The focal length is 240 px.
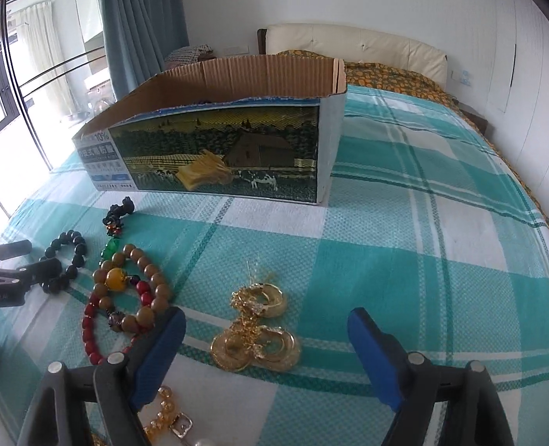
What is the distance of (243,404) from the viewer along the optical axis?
0.289 ft

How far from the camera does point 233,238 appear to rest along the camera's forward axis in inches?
6.40

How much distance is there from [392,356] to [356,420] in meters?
0.047

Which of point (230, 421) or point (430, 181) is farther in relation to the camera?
point (430, 181)

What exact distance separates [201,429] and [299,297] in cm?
9.0

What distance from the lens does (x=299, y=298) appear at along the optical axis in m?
0.128

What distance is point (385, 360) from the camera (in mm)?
66

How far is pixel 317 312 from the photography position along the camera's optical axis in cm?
12.1

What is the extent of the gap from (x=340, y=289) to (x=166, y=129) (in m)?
0.162

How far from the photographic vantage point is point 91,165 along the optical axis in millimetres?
201

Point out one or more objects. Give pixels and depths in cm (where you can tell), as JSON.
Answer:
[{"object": "gold chain", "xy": [165, 417]}, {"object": "cardboard box", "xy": [231, 79], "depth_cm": 28.8}]

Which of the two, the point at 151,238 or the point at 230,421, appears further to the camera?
the point at 151,238

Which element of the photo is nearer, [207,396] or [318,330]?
[207,396]

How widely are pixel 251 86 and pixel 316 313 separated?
0.975 feet

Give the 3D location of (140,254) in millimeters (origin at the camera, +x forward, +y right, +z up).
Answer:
(147, -94, -20)

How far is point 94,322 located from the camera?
0.116 meters

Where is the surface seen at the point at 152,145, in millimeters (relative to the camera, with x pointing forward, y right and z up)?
(168, -98, 65)

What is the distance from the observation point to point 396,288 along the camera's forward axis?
0.415 feet
